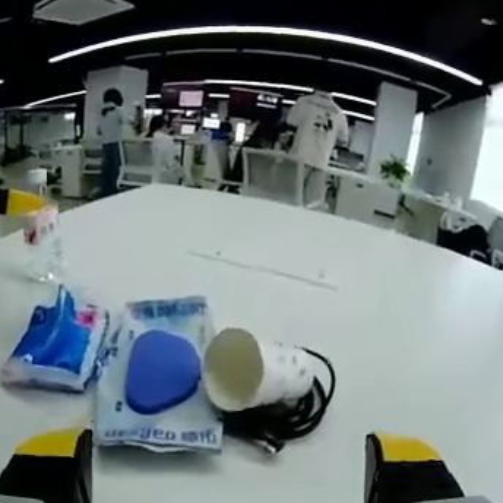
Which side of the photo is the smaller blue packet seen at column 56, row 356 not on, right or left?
right

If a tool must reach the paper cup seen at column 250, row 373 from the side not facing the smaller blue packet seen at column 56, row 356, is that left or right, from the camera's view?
right

